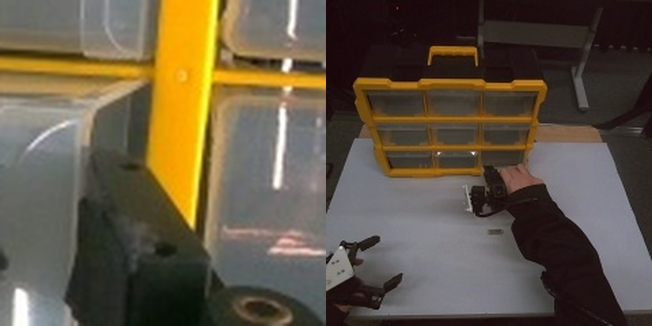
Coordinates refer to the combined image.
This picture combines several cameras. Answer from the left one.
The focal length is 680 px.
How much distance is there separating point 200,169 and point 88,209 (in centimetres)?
7.4

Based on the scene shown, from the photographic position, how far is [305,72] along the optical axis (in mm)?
156

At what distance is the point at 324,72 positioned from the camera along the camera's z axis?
155mm

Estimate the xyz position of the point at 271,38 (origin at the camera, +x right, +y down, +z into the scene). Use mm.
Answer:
(22, -26, 155)

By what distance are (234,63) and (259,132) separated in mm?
16

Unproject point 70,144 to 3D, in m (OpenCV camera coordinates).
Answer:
(-0.012, -0.002, 0.089)

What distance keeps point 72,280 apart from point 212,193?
75mm

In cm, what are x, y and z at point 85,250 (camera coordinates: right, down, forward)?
(-1.0, 1.1, 8.7)

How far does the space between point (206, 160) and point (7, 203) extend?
0.08 m

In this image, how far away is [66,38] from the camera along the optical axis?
0.509 ft

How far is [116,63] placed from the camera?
154mm

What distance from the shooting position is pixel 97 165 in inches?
3.58

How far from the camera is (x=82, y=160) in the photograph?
0.297ft

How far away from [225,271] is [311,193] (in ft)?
0.08

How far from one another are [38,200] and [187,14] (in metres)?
0.07

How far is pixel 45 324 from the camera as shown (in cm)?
9.2

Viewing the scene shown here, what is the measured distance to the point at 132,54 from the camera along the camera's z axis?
150 millimetres

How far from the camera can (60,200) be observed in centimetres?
9.0
